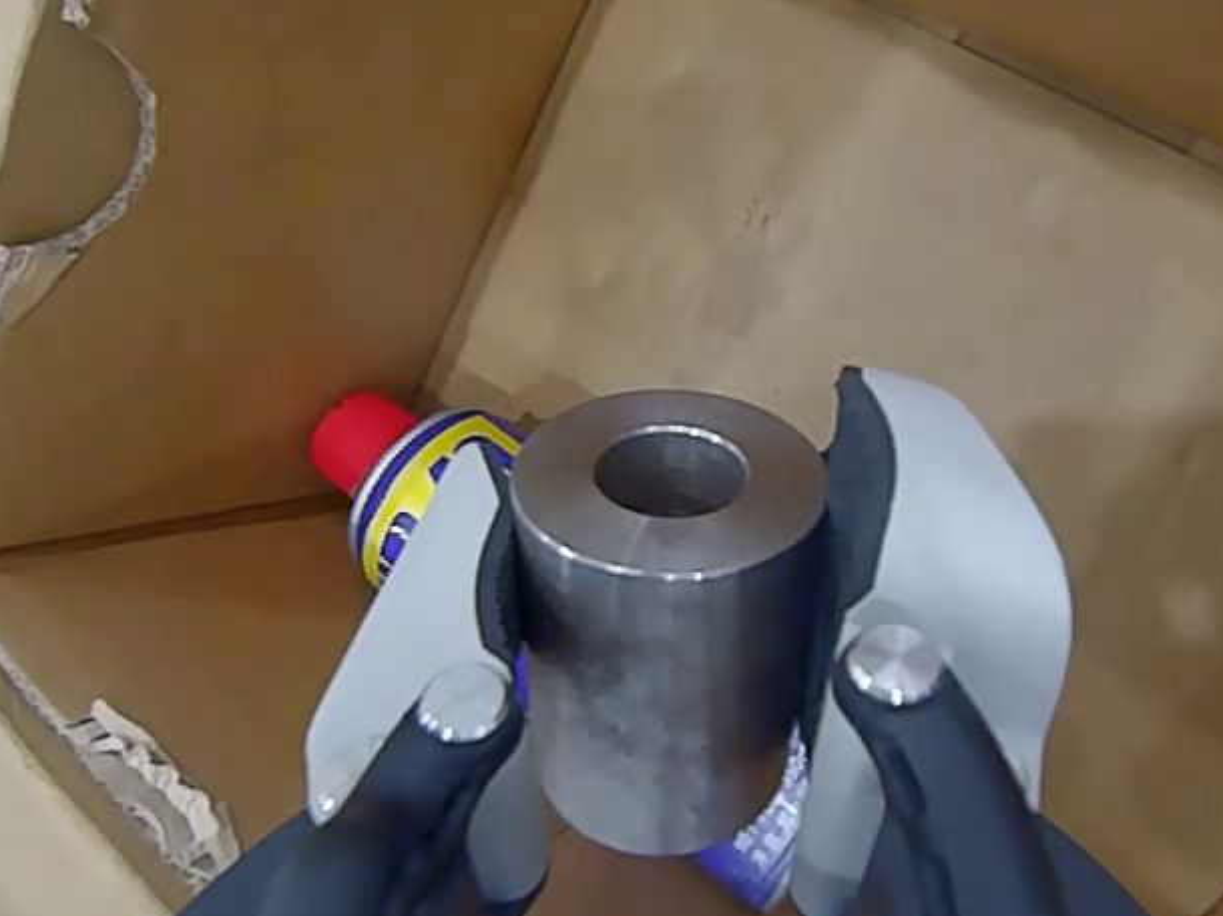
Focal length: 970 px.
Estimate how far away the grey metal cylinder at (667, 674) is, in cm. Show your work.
Actual size ≈ 6.0 cm
Opposite edges: (667, 392), (667, 854)
Size in the image = 854 - 392 = 462 px
Distance from the camera = focal length · actual size / size in the image = 970 · 6.0 / 462 = 12.6 cm
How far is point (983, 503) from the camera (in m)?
0.095
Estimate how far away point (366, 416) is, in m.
0.297
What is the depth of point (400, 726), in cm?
8.9
